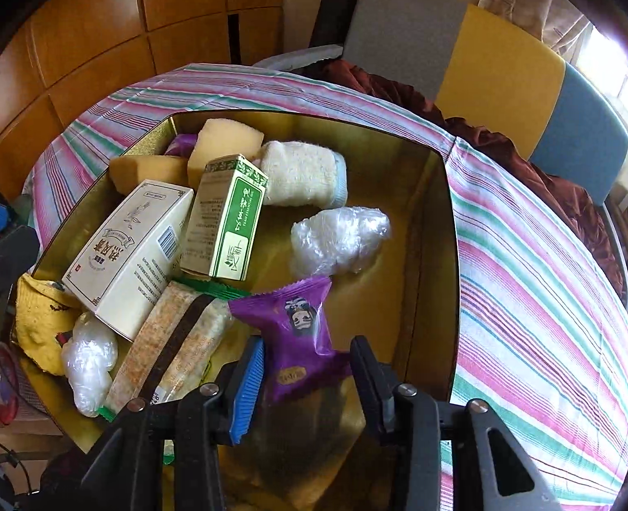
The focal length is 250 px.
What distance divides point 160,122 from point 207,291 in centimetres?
19.4

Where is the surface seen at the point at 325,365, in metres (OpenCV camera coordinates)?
(0.006, 0.051, 0.109)

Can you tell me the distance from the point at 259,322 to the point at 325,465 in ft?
0.32

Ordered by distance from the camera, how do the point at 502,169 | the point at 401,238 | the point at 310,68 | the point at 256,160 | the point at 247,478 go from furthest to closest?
the point at 310,68, the point at 502,169, the point at 401,238, the point at 256,160, the point at 247,478

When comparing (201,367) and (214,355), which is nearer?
(201,367)

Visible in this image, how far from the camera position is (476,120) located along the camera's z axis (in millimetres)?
622

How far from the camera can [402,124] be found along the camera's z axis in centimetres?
31.0

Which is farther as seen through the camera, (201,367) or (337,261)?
(337,261)

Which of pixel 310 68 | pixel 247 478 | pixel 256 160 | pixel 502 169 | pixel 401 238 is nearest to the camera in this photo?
pixel 247 478

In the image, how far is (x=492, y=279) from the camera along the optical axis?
185mm

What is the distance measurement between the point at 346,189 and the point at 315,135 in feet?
0.21

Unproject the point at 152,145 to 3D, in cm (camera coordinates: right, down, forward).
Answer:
(-15.9, -11.3, 19.6)

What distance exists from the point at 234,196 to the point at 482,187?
11.39 inches

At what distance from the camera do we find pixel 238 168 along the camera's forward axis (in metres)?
0.13

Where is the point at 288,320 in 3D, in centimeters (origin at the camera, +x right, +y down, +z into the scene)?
(-1.2, 2.9, 11.1)

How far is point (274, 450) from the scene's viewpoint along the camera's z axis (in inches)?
4.53

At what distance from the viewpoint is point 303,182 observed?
0.17 metres

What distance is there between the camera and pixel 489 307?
0.561 feet

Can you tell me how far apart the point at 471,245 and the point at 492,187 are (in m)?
0.12

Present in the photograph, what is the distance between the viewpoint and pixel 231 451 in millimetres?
112

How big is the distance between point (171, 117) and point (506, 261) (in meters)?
0.37

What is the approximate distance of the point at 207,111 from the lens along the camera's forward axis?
0.20m

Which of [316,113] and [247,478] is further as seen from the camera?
[316,113]
